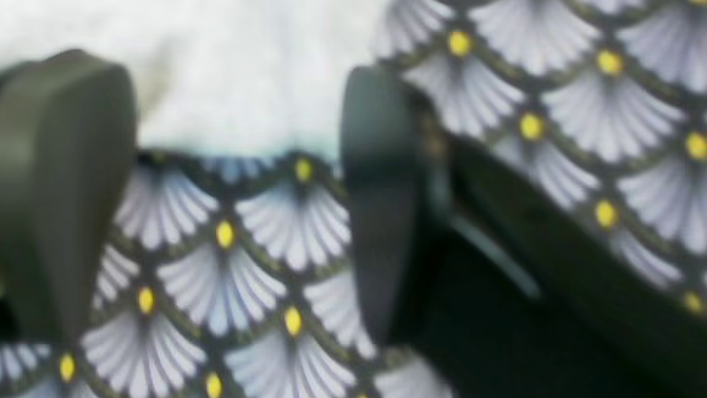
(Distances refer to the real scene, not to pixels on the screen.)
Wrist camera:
* **point-to-point distance the point at (691, 109)–the point at (476, 341):** 13.9 cm
* **depth of the point at (476, 341):** 8.5 cm
* **the point at (691, 109) depth:** 19.6 cm
* **the point at (618, 112) depth from viewpoint:** 19.3 cm
* **viewer distance to the point at (685, 176):** 19.5 cm
* **the point at (204, 347) distance from lens:** 17.4 cm
* **larger camera distance the point at (624, 199) or the point at (390, 215):** the point at (624, 199)
